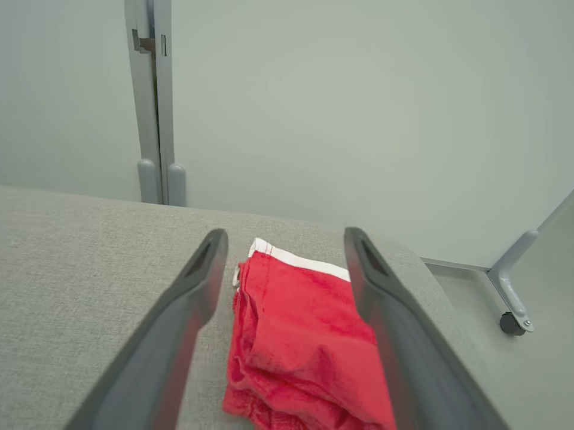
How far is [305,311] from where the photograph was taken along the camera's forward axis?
230 mm

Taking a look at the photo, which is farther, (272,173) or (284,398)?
(272,173)

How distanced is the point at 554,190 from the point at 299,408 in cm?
96.0

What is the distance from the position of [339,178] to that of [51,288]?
61.2 centimetres

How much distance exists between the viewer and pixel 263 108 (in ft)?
2.006

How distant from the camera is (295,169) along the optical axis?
2.324 feet

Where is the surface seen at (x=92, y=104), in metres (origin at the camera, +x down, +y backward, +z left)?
(-0.226, -0.574, 0.395)

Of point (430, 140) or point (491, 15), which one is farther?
point (430, 140)

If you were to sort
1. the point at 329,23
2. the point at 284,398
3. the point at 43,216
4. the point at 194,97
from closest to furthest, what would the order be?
the point at 284,398 → the point at 43,216 → the point at 329,23 → the point at 194,97

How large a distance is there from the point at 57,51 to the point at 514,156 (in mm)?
1006

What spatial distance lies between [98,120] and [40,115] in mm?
118

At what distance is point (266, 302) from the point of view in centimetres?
21.8

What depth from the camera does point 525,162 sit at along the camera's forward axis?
2.395 feet

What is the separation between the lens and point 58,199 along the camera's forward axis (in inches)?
13.39

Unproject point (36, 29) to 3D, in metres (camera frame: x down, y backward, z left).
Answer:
(-0.332, -0.483, 0.447)

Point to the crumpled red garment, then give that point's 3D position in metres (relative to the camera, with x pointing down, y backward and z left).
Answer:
(299, 334), at (0.077, -0.191, -0.008)

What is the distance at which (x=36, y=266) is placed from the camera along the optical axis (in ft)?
0.839

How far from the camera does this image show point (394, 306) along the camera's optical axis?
2.99 inches
